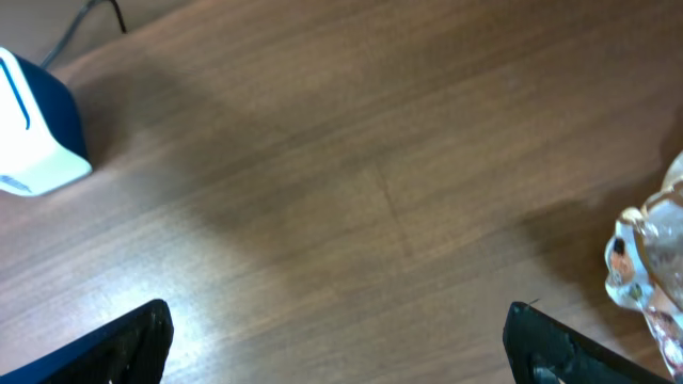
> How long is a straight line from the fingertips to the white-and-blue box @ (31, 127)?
Approximately 381 mm.
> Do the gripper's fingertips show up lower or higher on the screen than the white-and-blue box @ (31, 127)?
Lower.
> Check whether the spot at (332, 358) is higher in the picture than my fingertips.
No.
